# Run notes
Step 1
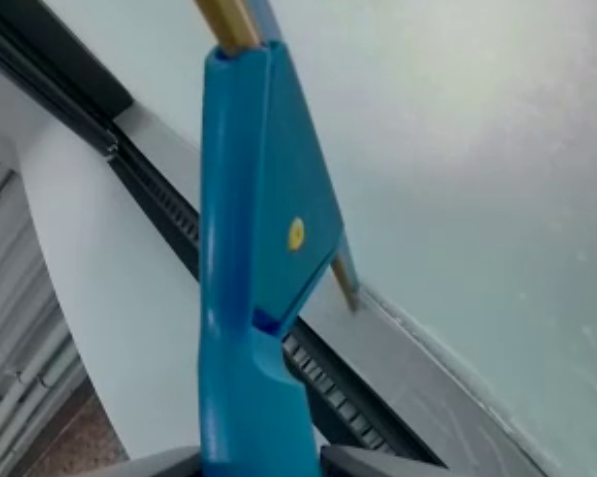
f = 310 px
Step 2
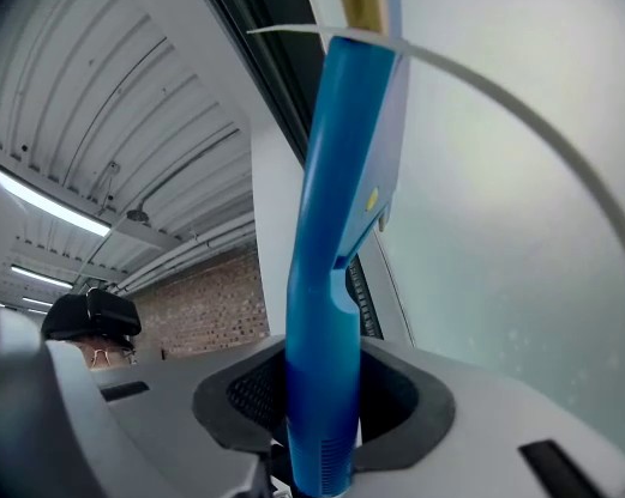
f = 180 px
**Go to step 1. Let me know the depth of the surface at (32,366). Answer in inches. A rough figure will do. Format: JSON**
{"result_in": 51}

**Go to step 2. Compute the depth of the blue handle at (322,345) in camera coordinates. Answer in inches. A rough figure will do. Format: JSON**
{"result_in": 3}

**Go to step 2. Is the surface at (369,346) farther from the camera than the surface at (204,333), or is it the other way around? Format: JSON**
{"result": "surface at (204,333)"}

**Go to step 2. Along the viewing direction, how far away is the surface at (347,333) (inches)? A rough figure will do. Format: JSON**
{"result_in": 3}

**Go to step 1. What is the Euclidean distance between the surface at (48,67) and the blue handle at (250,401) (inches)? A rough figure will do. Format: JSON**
{"result_in": 21}

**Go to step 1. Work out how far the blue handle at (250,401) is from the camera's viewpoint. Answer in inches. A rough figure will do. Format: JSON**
{"result_in": 3}

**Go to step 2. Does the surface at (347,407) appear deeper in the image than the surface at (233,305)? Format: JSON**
{"result": false}

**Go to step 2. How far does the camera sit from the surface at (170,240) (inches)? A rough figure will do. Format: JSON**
{"result_in": 85}

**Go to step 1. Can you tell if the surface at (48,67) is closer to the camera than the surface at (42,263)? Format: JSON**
{"result": true}

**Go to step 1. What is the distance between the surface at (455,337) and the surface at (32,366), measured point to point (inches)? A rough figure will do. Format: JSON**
{"result_in": 80}

